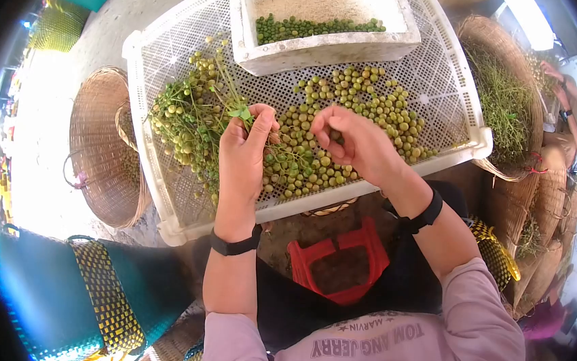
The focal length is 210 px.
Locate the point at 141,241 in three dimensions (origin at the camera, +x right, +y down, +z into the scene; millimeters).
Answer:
(-993, 403, 1106)

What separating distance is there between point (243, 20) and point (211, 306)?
0.487 m

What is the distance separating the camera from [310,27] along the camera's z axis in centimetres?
34.5

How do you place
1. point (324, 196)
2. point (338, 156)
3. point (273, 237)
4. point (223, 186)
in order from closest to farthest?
point (223, 186)
point (338, 156)
point (324, 196)
point (273, 237)

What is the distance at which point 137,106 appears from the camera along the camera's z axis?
409 millimetres

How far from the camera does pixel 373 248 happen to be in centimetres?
69.3

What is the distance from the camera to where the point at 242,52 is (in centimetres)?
28.8

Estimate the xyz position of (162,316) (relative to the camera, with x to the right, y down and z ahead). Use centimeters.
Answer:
(-64.0, 67.3, 73.3)

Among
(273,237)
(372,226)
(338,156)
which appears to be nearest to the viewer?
(338,156)

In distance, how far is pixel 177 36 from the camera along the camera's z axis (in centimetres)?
39.6

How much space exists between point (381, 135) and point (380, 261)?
0.554m

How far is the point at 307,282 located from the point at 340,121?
602 millimetres

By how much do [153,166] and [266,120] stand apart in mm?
380

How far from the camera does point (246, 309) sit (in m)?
0.302

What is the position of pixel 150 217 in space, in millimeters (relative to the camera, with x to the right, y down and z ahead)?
(-864, 228, 1076)

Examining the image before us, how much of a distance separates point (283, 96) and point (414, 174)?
0.958 ft

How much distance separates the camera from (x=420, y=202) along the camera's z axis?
234 millimetres

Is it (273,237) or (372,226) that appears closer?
(372,226)

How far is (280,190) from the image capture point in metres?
0.422

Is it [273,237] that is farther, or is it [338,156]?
[273,237]

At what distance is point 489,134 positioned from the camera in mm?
286

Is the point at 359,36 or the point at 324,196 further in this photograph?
the point at 324,196

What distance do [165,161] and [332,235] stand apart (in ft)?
2.371
